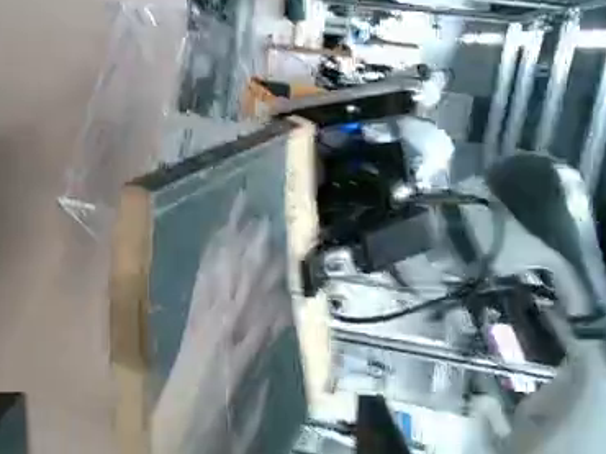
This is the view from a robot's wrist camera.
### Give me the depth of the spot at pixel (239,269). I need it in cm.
37.8

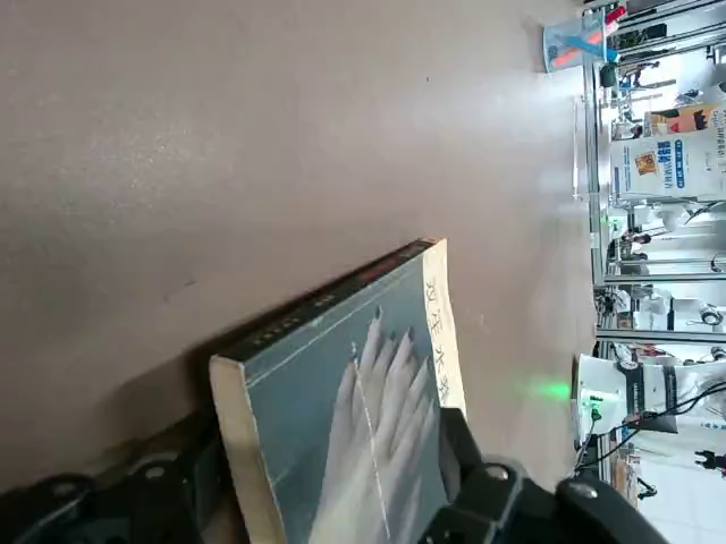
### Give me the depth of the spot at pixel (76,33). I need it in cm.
11.6

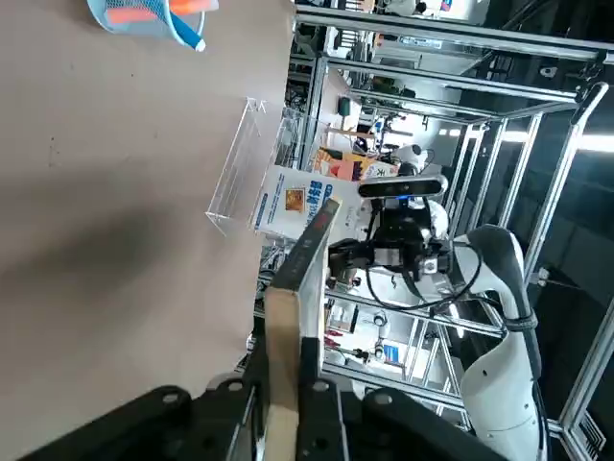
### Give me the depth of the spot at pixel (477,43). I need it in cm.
101.8

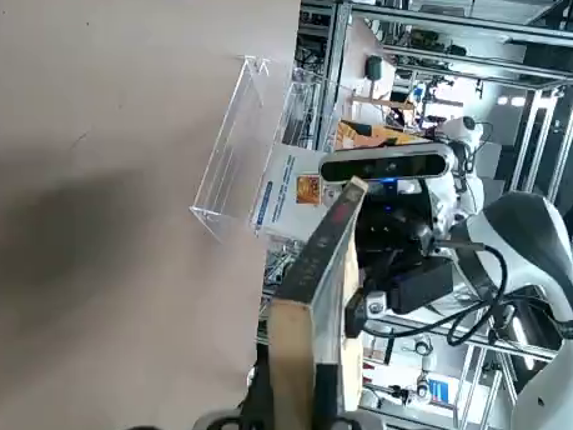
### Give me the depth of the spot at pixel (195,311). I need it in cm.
92.0

